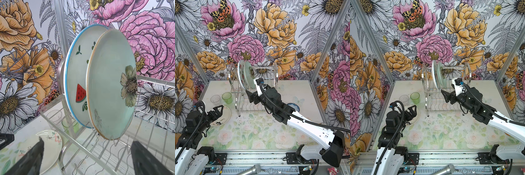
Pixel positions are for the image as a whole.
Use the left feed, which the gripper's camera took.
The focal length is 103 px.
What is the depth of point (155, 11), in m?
0.39
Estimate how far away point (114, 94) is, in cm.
22.6
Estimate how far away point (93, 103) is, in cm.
16.1
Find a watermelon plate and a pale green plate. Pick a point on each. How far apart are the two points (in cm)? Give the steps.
Watermelon plate: at (77, 79), depth ≈ 18.2 cm
Pale green plate: at (109, 85), depth ≈ 21.0 cm
Offset in the image plane ≈ 6.3 cm
Depth offset = 21.0 - 18.2 = 2.8 cm
Distance = √(offset in the image plane² + depth offset²) = √(6.3² + 2.8²) = 6.9 cm
